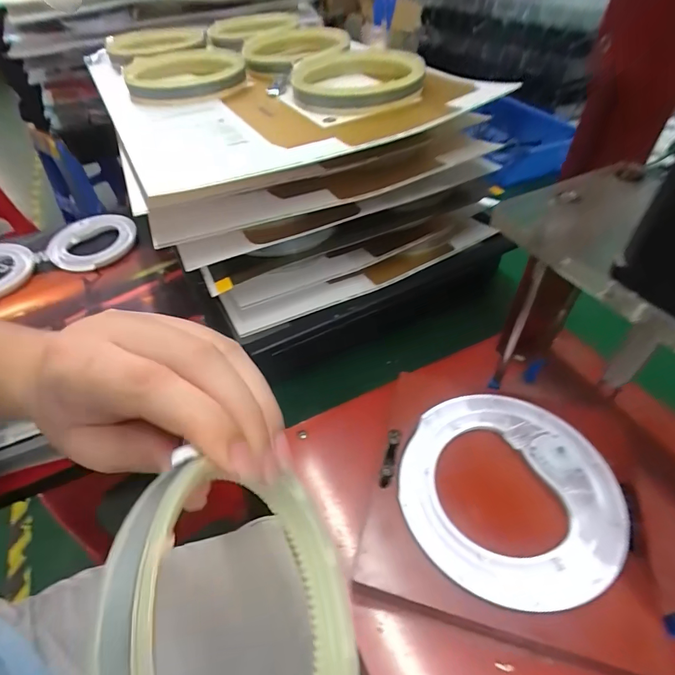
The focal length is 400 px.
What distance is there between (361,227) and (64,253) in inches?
20.42

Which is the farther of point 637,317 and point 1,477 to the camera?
point 1,477

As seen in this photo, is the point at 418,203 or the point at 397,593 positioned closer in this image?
the point at 397,593

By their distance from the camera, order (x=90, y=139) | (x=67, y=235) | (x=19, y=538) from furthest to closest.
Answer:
(x=19, y=538) → (x=90, y=139) → (x=67, y=235)

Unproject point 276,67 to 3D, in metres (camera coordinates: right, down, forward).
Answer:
(-0.065, -0.289, 0.431)

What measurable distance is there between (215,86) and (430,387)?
35.0 centimetres

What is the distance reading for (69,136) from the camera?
0.77m

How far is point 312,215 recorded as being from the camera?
0.32m

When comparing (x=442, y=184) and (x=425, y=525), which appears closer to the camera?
(x=425, y=525)

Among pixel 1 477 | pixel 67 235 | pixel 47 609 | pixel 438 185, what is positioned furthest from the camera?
pixel 67 235

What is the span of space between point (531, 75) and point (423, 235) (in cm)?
69.6

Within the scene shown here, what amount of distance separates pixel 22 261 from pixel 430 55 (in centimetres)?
101.7

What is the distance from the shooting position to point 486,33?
90.1 centimetres

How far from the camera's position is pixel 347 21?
1.63 meters

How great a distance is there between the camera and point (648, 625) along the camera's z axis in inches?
8.20

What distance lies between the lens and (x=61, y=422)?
0.18 meters

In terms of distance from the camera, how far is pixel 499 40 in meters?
0.87

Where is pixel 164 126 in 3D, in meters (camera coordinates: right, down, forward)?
(-0.168, -0.205, 0.389)

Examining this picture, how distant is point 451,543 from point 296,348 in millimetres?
208

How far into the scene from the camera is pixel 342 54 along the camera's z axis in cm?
41.9

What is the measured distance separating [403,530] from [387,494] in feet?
0.09

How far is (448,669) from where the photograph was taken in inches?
8.79

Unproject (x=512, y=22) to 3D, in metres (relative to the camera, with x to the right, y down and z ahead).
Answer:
(0.366, -0.657, 0.839)
